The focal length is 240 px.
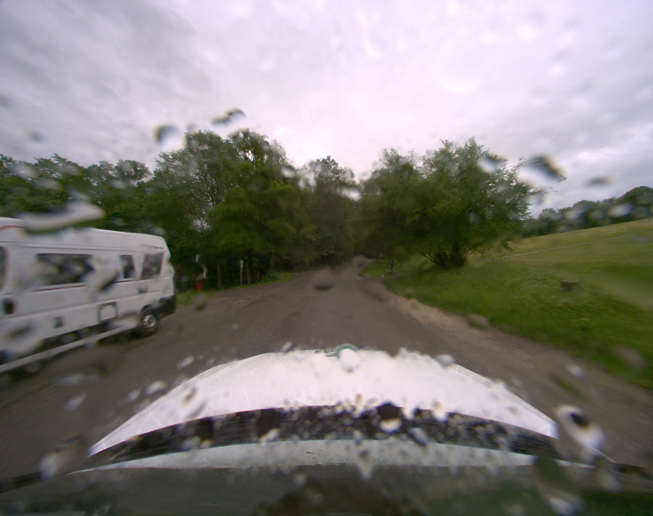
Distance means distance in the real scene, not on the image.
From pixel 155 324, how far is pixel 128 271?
1.47 m

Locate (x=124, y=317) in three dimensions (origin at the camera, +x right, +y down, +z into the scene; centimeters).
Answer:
(-421, 124, 499)

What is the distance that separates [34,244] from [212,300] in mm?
7921

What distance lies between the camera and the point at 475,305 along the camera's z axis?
7353 millimetres

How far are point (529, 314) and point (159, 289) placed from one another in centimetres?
908

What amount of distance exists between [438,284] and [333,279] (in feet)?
30.1

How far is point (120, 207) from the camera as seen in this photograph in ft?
72.8

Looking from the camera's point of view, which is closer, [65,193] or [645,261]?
[645,261]

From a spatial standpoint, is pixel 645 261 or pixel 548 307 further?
pixel 645 261

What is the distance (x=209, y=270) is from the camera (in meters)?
30.8

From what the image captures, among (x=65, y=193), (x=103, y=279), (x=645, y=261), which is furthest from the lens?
(x=65, y=193)

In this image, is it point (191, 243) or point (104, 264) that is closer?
point (104, 264)

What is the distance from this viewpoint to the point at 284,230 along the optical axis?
19813 mm

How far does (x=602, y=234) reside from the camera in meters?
20.7

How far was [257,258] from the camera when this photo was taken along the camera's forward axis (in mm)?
26739

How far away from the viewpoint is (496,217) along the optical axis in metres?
11.5

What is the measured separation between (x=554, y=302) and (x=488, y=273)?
13.6ft

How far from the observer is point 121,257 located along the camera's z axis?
16.9ft

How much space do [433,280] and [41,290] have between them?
38.5 ft

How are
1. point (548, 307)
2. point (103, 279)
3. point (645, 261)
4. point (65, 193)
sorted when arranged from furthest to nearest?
point (65, 193), point (645, 261), point (548, 307), point (103, 279)

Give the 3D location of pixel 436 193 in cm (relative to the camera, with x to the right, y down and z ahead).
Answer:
(456, -272, 1060)

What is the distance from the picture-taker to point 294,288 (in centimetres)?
1361

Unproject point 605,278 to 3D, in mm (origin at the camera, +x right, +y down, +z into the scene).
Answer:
(6137, 479, 5460)
